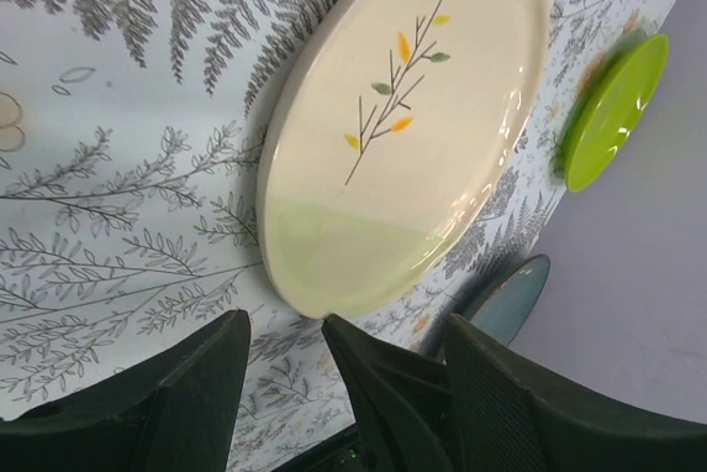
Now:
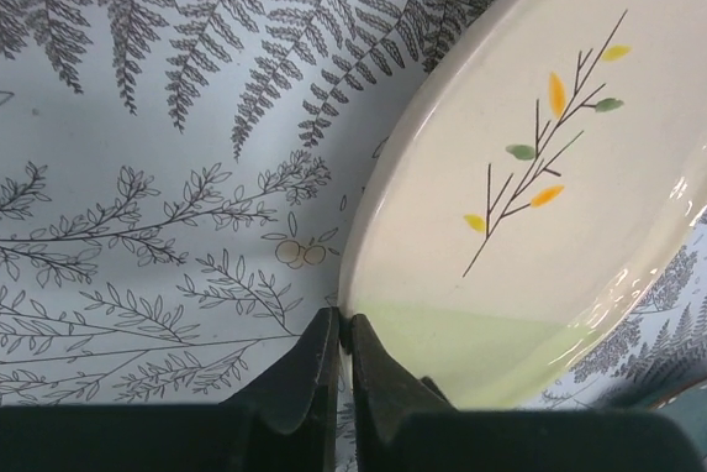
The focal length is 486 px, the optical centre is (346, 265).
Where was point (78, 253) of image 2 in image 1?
[125, 204]
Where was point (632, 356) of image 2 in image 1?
[479, 254]
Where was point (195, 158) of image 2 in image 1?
[218, 117]
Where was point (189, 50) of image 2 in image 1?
[223, 30]
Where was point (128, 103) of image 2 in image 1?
[177, 74]
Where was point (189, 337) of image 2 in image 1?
[198, 270]
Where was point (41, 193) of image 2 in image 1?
[104, 153]
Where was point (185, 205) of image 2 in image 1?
[207, 157]
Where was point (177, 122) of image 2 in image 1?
[208, 89]
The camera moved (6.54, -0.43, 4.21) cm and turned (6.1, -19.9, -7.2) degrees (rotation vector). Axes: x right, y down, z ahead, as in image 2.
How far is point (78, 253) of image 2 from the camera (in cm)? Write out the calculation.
Match in image 1: (125, 204)
Lens distortion: small
Without the rotation = (125, 204) rotated by (-6.1, 19.9, 7.2) degrees = (313, 245)
Parallax in x = 313 − 78 = 235 px
Pixels from centre = 313 − 346 = -33 px
Depth = (focal length × move right − pixels from centre × move ahead) / parallax = (486 × 6.54 − (-33) × 4.21) / 235 = (3178.44 − (-138.93)) / 235 = 3317.37 / 235 = 14.1 cm
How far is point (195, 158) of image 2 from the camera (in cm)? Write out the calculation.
Match in image 1: (218, 117)
Lens distortion: small
Without the rotation = (218, 117) rotated by (-6.1, 19.9, 7.2) degrees = (406, 171)
Parallax in x = 406 − 195 = 211 px
Pixels from centre = 406 − 346 = 60 px
Depth = (focal length × move right − pixels from centre × move ahead) / parallax = (486 × 6.54 − 60 × 4.21) / 211 = (3178.44 − 252.6) / 211 = 2925.84 / 211 = 13.9 cm
